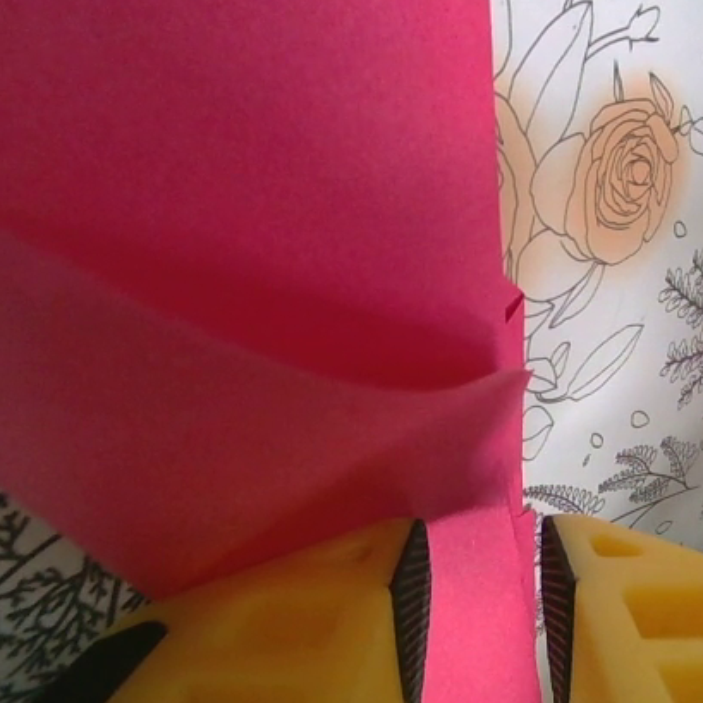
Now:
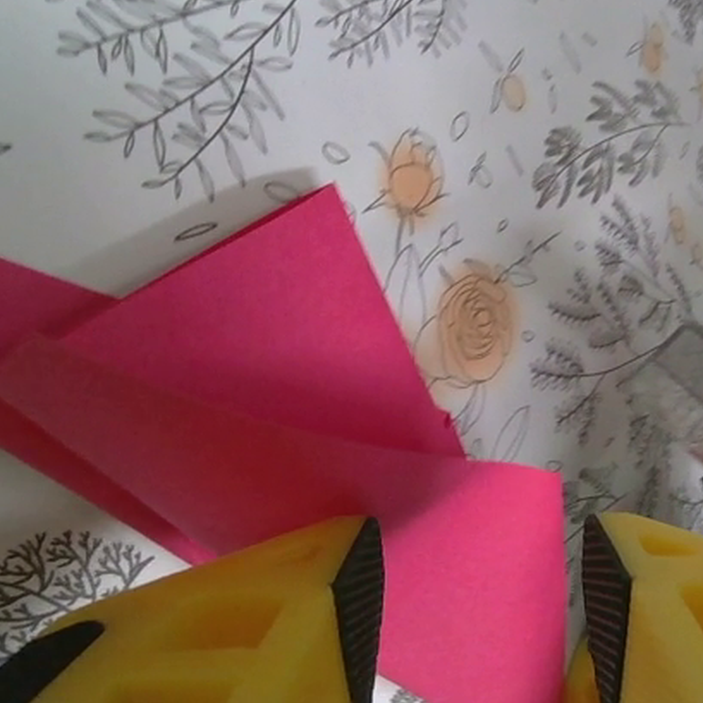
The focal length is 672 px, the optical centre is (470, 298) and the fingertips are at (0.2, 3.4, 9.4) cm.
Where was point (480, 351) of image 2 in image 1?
[618, 219]
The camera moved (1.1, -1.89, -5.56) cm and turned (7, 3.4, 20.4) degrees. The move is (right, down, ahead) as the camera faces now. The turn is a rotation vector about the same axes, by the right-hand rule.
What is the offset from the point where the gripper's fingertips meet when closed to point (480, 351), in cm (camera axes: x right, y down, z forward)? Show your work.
Same point in image 1: (618, 219)
Lens distortion: small
Without the rotation = (618, 219) rotated by (-7, -3.4, -20.4) degrees = (554, 262)
Parallax in y = 262 - 351 = -89 px
Pixels from centre = 262 - 298 = -36 px
Depth = (focal length × move down - pixels from centre × move ahead) / parallax = (672 × (-1.89) - (-36) × (-5.56)) / (-89) = (-1270.08 - 200.16) / (-89) = -1470.24 / (-89) = 16.5 cm
Right of the camera = (x - centre x) × depth / focal length = (480 - 470) × 16.5 / 672 = 0.2 cm
Down from the camera = (y - centre y) × depth / focal length = (351 - 298) × 16.5 / 672 = 1.3 cm
From the fingertips = (right, down, depth) - fingertips = (0.2, 1.3, 16.5) - (0.2, 3.4, 9.4) = (0.0, -2.1, 7.1) cm
Would closing now pinch that exact spot? no
